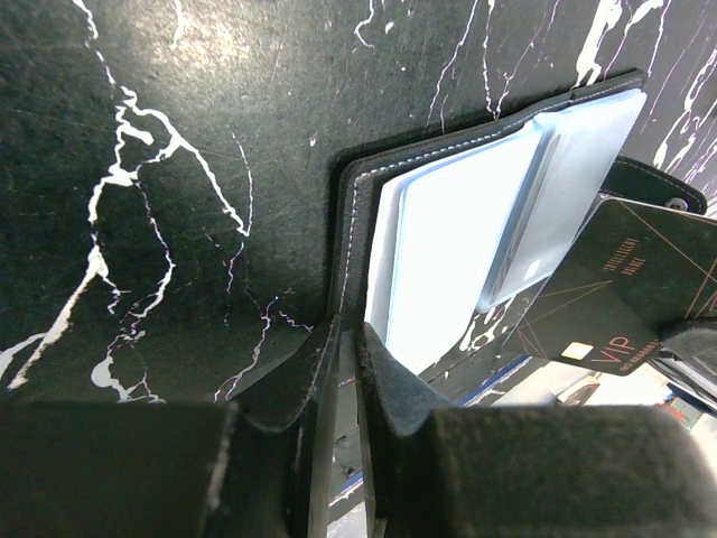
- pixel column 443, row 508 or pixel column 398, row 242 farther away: pixel column 398, row 242
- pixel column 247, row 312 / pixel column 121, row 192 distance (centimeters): 5.0
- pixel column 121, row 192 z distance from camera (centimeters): 8.0
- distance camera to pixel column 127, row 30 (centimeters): 6.6
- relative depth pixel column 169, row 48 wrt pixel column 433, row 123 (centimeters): -5.1
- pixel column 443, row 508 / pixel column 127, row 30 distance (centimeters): 7.6
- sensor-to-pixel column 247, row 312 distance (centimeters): 12.1
